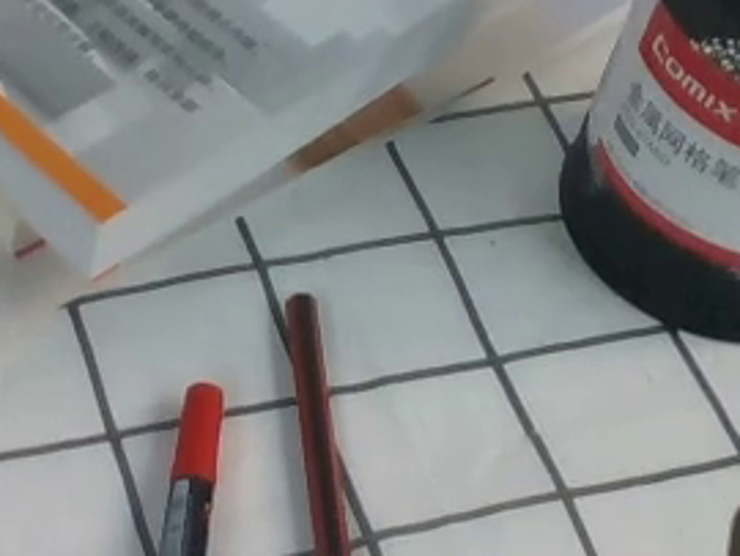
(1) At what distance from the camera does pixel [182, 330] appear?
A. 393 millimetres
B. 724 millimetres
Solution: A
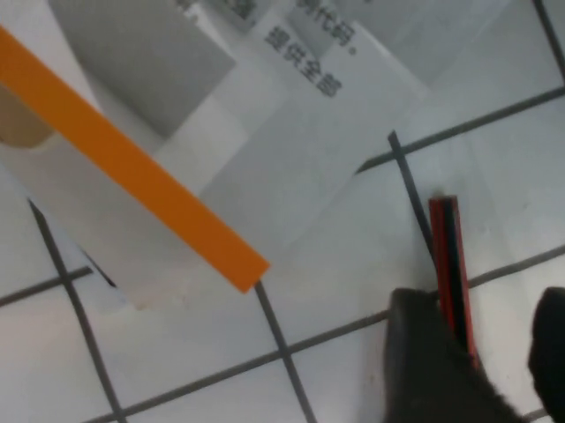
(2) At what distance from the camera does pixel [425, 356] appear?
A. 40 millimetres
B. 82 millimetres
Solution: B
